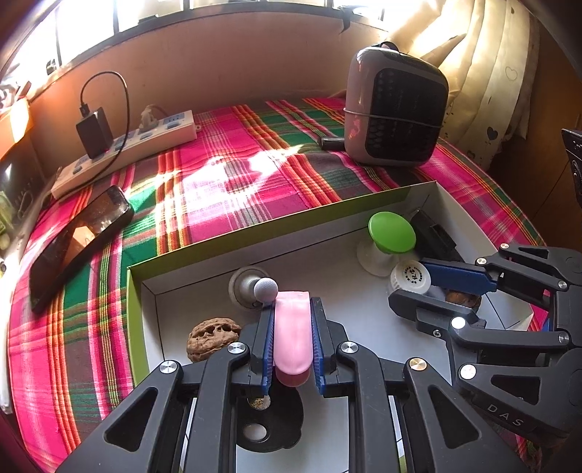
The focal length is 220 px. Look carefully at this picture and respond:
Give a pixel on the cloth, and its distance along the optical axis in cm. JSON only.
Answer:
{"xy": [232, 174], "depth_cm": 20.6}

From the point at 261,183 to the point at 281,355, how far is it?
0.502 ft

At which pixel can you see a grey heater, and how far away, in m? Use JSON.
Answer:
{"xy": [394, 112], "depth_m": 0.169}

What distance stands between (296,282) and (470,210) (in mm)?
228

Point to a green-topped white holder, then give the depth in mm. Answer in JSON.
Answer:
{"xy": [390, 232], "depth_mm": 128}

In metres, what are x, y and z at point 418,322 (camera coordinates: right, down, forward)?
(0.067, 0.039, 0.099)

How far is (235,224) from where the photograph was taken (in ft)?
0.55

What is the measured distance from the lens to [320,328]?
0.297 ft

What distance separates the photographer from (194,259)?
0.12 metres

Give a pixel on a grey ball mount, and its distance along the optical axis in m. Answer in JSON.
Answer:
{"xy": [254, 287], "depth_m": 0.111}

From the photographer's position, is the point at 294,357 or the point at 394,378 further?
the point at 294,357

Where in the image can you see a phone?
(77,239)

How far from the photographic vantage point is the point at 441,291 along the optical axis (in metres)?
0.14

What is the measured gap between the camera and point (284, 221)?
0.13 metres

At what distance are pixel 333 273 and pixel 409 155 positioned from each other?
0.550 ft

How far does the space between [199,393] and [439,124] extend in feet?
0.95

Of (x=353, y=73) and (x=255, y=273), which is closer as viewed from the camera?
(x=255, y=273)

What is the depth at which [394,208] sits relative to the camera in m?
0.16

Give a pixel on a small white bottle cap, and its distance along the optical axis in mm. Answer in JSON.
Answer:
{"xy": [410, 278], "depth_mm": 122}

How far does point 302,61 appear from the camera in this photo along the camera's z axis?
0.33 m

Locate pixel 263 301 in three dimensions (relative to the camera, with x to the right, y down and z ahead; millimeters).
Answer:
(-13, 26, 106)

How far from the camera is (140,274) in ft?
0.35

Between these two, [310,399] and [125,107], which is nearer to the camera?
[310,399]
